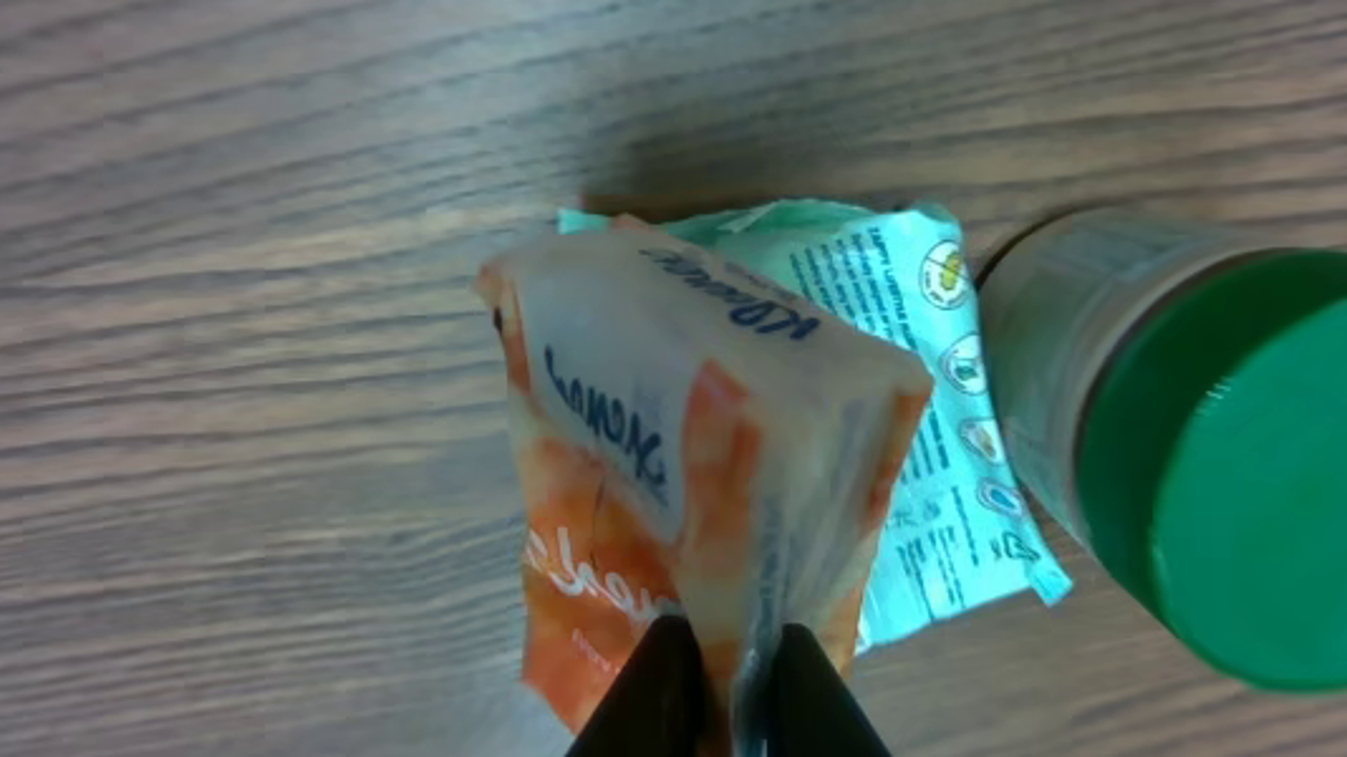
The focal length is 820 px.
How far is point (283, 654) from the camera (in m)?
0.203
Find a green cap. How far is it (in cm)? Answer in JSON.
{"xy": [1317, 470], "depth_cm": 11.9}
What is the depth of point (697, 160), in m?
0.178
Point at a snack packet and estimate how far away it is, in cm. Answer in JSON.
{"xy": [712, 412], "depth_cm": 8.4}
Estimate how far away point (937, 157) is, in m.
0.183
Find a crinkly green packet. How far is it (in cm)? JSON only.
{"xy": [868, 263], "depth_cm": 15.4}
